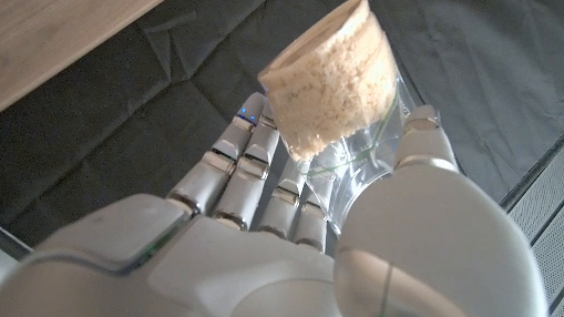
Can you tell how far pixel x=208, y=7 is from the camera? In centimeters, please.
48 centimeters.
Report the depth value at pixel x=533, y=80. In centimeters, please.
66 centimeters.
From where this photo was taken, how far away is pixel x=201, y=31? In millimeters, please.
481 millimeters.
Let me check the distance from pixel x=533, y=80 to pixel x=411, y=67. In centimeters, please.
41 centimeters.
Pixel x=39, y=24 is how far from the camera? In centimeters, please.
33 centimeters.
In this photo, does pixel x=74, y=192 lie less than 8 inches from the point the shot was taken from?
No.
